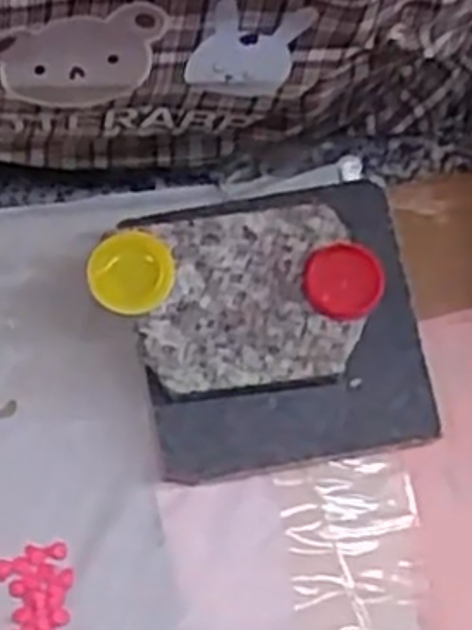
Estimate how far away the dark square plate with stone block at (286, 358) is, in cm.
38.9
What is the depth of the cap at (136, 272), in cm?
37.4
